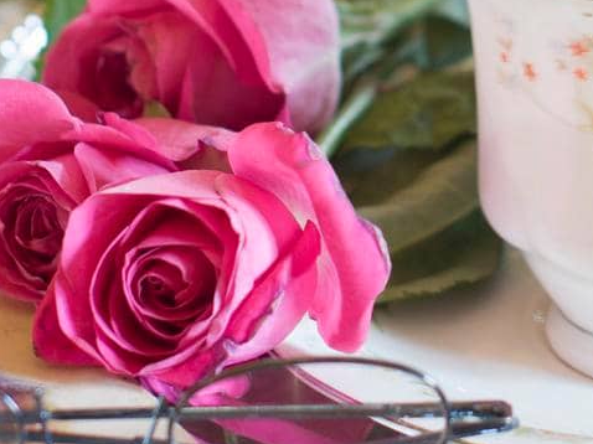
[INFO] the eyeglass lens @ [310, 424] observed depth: 50 cm
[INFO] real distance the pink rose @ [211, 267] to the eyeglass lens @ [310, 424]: 3 cm
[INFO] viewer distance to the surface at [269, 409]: 50 cm
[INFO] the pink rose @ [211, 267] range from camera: 51 cm
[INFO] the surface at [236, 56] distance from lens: 55 cm
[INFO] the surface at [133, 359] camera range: 51 cm
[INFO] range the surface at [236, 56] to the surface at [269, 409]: 7 cm
